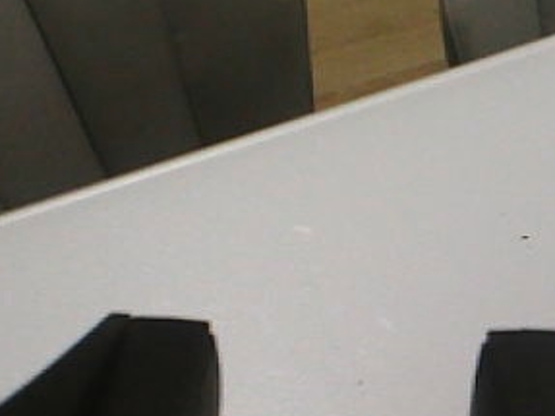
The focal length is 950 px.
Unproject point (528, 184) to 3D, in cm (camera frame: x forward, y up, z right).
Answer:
(71.5, 1.8, 19.3)

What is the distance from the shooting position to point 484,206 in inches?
27.96

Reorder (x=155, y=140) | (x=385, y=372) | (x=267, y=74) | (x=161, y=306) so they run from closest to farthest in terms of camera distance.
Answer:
(x=385, y=372), (x=161, y=306), (x=267, y=74), (x=155, y=140)

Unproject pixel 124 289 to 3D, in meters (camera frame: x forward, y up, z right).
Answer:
(0.722, -0.060, -0.113)

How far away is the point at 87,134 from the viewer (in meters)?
1.077

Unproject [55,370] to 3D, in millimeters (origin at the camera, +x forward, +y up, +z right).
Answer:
(101, -17, -23)

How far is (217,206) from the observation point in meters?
0.757

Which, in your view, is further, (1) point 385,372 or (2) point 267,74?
(2) point 267,74

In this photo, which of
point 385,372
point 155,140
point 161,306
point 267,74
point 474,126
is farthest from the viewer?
point 155,140

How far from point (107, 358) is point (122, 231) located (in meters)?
0.661

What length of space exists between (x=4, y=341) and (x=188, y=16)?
1.323 ft

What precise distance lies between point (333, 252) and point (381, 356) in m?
0.097

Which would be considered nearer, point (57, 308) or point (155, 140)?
point (57, 308)

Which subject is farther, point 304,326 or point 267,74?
point 267,74

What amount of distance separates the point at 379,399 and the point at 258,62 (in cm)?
45.4

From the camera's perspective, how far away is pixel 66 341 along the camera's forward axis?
704mm

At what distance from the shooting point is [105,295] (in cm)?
72.3

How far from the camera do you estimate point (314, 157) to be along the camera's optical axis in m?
0.770

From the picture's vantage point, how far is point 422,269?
68.5cm

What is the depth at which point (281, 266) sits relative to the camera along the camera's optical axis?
2.329 ft

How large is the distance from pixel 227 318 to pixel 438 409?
16.7 cm

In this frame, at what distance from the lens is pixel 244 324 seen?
26.91 inches

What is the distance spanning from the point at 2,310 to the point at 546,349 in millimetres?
667
